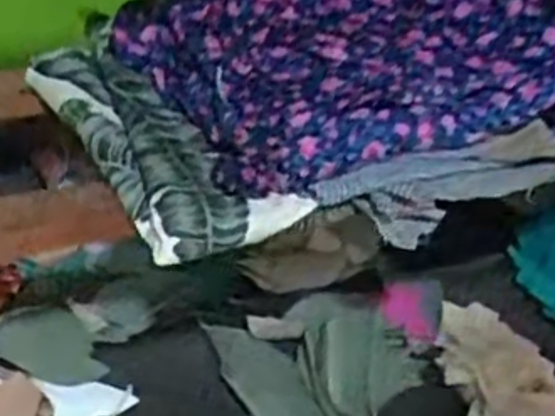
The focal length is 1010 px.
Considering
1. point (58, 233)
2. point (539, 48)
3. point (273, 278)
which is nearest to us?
point (58, 233)

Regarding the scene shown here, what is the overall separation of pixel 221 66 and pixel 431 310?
1.276ft

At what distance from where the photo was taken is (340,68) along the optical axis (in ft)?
2.139

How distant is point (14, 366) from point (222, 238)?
11.74 inches

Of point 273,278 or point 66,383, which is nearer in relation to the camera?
point 66,383

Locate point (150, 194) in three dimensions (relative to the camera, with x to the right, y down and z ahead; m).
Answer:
(-0.080, -0.009, 0.632)

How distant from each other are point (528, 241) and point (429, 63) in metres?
0.406

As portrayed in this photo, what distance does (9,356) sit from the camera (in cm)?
83.1

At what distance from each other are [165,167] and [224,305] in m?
0.299

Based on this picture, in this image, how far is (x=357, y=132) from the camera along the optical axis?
0.626 meters

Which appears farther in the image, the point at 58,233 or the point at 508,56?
the point at 508,56

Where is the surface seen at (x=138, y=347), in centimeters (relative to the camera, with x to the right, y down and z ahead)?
(-12.2, 12.2, 87.1)

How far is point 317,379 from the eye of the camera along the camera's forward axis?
85.3cm

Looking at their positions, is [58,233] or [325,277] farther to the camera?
[325,277]

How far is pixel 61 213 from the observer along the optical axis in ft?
2.003

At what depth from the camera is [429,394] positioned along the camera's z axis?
856mm

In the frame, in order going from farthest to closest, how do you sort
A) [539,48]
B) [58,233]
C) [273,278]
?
1. [273,278]
2. [539,48]
3. [58,233]

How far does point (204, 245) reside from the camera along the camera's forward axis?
619mm

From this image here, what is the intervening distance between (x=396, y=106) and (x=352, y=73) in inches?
1.56

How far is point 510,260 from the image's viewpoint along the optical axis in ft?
3.364

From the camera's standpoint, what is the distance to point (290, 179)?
0.621 meters

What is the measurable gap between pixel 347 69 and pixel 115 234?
0.179 m

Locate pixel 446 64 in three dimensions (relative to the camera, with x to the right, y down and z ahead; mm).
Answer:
(108, -91, 681)
